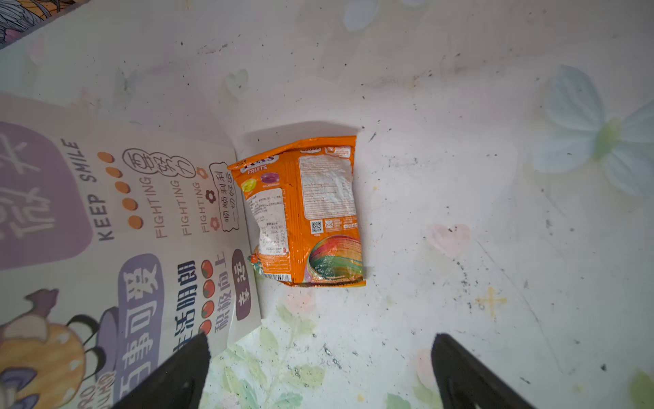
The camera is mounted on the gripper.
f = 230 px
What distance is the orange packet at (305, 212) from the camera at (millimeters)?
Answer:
212
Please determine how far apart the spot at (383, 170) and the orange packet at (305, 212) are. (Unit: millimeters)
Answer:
94
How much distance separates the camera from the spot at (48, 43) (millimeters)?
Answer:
386
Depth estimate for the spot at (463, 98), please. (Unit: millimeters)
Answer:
214
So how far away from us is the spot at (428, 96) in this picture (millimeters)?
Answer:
223
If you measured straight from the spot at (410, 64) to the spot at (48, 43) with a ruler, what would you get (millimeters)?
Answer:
583
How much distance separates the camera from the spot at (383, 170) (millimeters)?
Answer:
239
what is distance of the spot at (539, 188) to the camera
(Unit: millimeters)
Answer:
202
